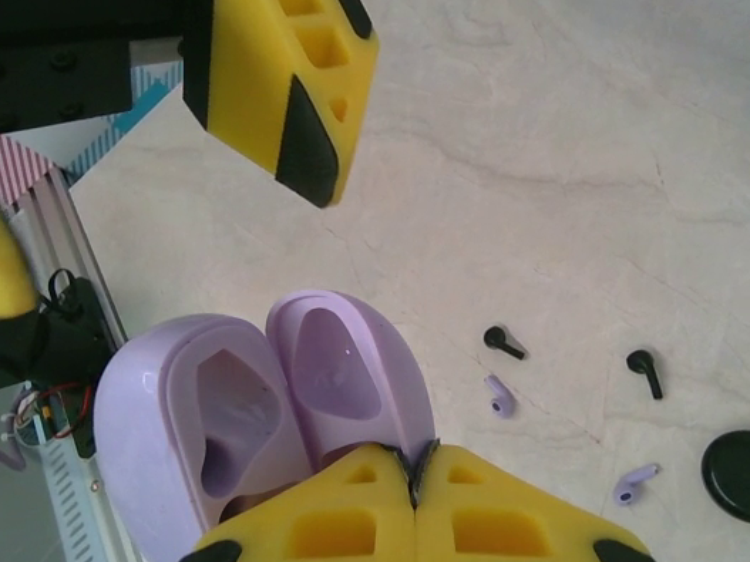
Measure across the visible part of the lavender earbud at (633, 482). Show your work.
Actual size ~ 3.0 cm
Edge pixels: (617, 501), (650, 464)
Size in the image = sqrt((650 - 617)**2 + (501 - 464)**2) = 50 px
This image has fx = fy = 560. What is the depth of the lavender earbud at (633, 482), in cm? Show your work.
Depth = focal length * actual size / size in the image = 560 * 3.0 / 50 = 33.6 cm
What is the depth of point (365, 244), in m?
0.488
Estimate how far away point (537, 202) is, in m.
0.439
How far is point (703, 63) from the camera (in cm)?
42.8
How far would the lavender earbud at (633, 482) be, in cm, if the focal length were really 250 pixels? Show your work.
Depth = focal length * actual size / size in the image = 250 * 3.0 / 50 = 15.0 cm
